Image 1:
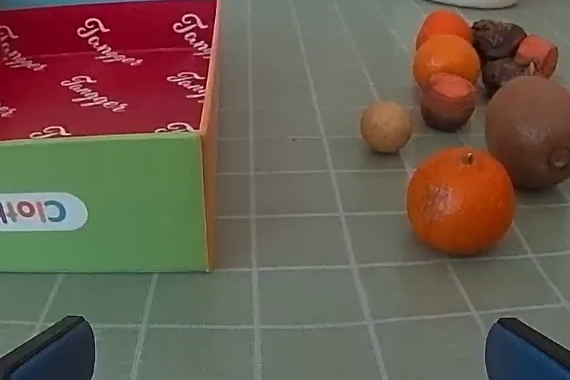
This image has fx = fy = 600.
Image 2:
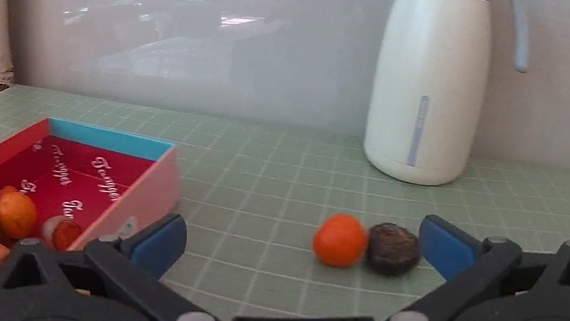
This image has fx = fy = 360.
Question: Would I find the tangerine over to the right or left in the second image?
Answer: Left

